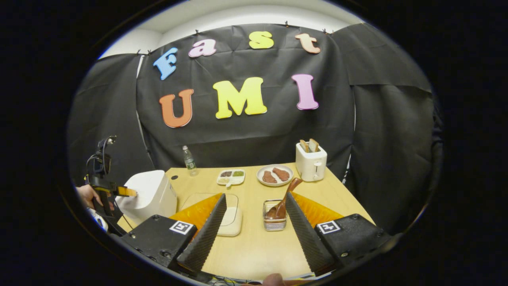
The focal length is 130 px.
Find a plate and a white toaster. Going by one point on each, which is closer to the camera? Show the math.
Plate: at (267, 168), depth ≈ 75.4 cm
White toaster: at (311, 161), depth ≈ 54.6 cm
Comparison: 54.6 < 75.4
Closer: white toaster
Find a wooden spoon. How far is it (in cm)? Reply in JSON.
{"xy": [276, 213], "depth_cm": 33.1}
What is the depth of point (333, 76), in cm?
74.1
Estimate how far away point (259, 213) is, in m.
0.427
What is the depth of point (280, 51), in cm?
71.6
